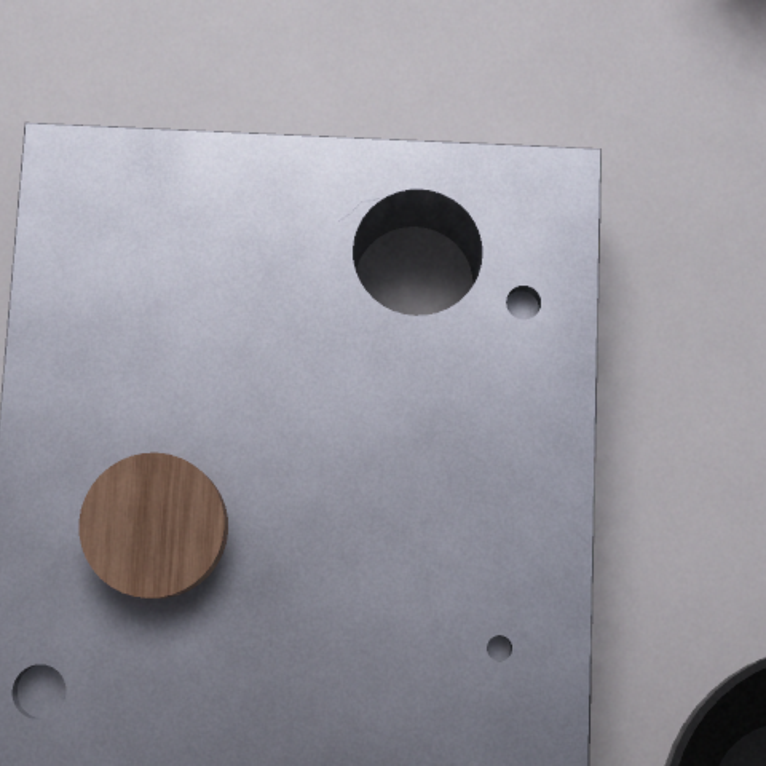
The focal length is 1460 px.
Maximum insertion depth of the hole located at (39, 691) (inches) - 0.2 inches
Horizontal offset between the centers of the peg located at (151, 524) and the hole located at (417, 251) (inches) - 3.7 inches
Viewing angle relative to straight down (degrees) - 9 deg
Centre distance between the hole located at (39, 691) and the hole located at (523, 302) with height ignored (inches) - 5.9 inches
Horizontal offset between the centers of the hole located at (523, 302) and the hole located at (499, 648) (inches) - 3.4 inches
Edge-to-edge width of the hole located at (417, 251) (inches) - 1.3 inches
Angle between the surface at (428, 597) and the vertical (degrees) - 90 deg
